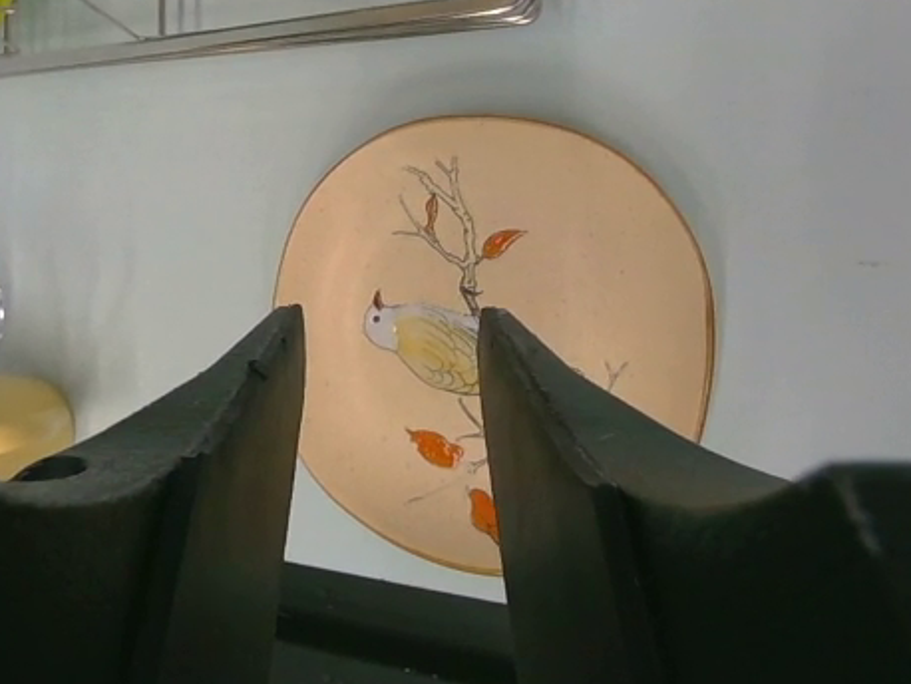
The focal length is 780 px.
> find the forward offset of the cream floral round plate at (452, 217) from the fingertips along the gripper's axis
151 mm.
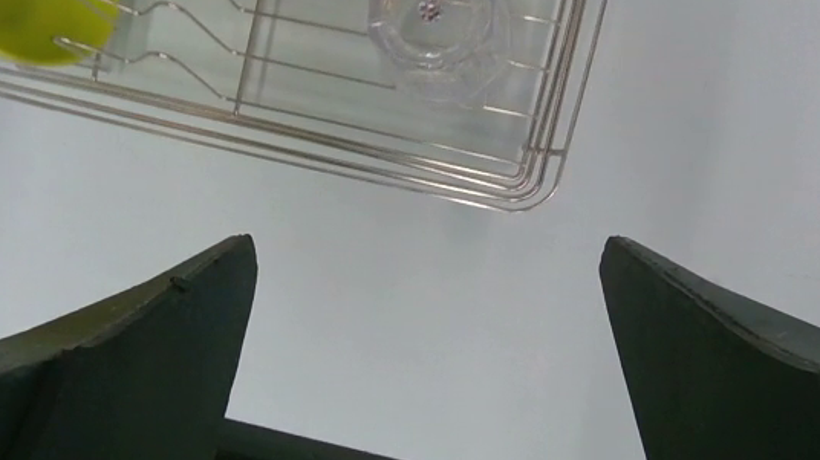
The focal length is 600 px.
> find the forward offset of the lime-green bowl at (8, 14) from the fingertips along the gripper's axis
230 mm.
